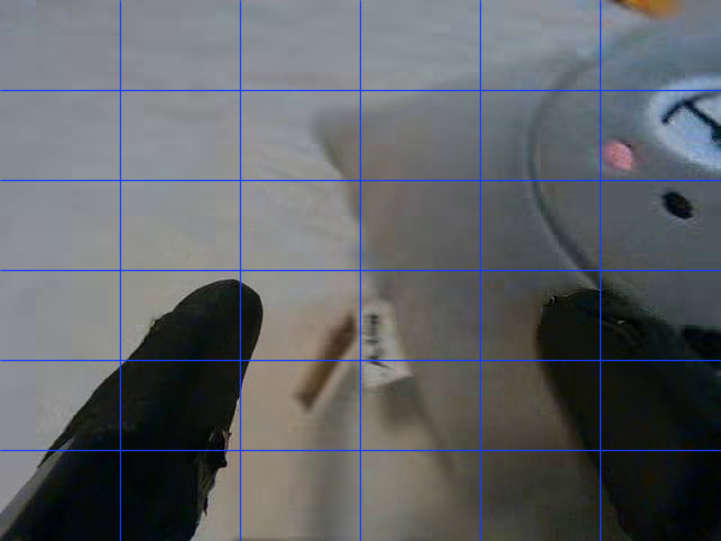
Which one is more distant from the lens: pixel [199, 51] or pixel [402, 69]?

My answer is pixel [199, 51].

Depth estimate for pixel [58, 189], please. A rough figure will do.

I'd estimate 35 centimetres.

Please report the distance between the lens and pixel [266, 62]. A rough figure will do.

Pixel [266, 62] sits about 42 centimetres away.

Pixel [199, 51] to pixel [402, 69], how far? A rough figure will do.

About 21 centimetres apart.

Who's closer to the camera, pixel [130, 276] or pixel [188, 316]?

Pixel [188, 316] is closer.

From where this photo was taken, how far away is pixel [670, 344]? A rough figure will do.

7 centimetres from the camera.

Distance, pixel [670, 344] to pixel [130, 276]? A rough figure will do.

approx 29 centimetres

